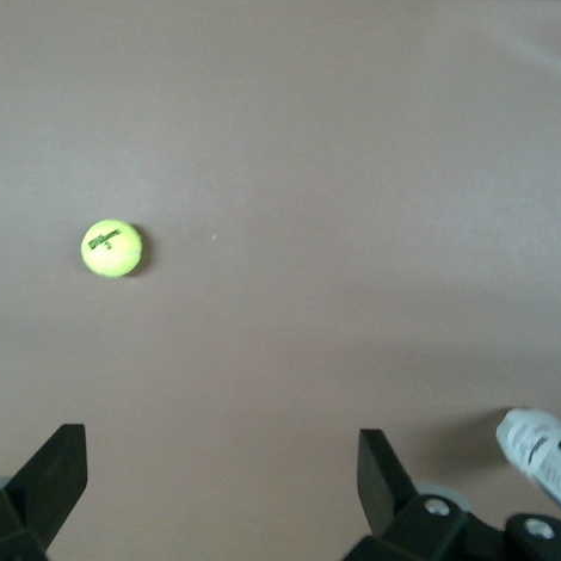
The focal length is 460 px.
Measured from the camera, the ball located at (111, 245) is 0.534 metres away.
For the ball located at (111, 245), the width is 0.069 metres.
